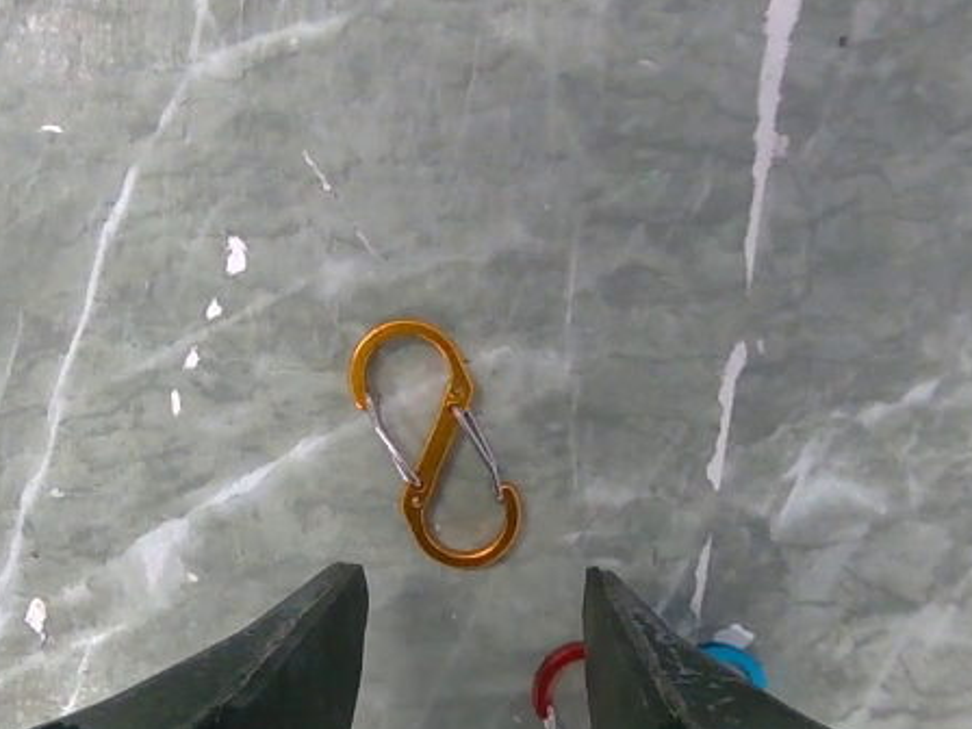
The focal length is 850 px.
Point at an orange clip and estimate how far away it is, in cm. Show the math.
Position in the image: (454, 415)
Edges: (385, 324), (489, 565)
Apparent size = sqrt((489 - 385)**2 + (565 - 324)**2) = 262 px
Actual size ~ 5.2 cm
Depth = focal length * actual size / apparent size = 850 * 5.2 / 262 = 16.9 cm
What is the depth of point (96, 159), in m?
0.157
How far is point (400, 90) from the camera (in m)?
0.160
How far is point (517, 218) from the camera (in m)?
0.166
